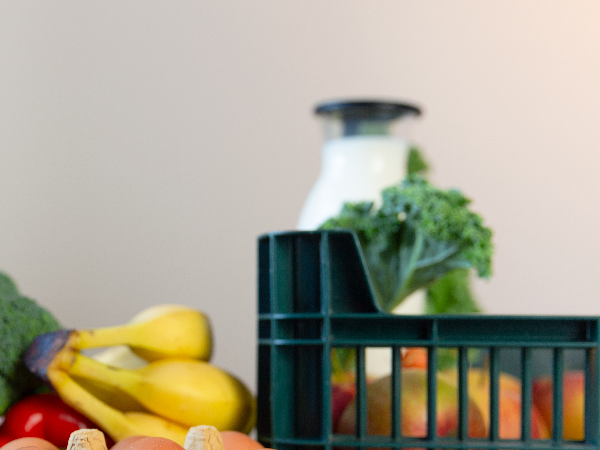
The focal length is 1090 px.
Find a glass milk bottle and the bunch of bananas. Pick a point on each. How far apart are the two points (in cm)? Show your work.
Glass milk bottle: at (359, 164), depth: about 65.3 cm
Bunch of bananas: at (147, 384), depth: about 53.9 cm
Difference in the image plane: about 18.1 cm
Depth difference = 65.3 - 53.9 = 11.4 cm
Total distance = sqrt(difference in the image plane^2 + depth difference^2) = sqrt(18.1^2 + 11.4^2) = 21.4 cm
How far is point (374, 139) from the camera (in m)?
0.65
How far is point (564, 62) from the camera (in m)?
0.90
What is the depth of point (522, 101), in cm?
90.0
